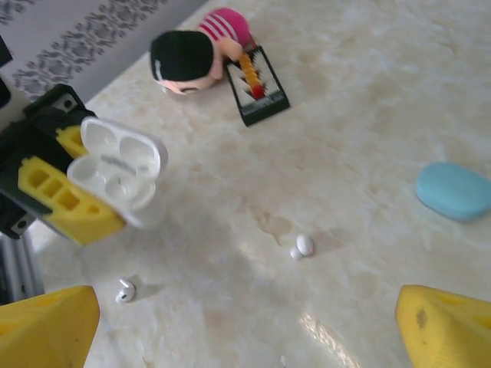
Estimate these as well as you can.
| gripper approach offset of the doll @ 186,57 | 0.395 m |
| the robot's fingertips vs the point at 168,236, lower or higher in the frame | lower |
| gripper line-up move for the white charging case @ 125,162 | left 0.066 m / up 0.013 m |
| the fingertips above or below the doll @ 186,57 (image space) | below |
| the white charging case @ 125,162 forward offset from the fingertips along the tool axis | 0.085 m |
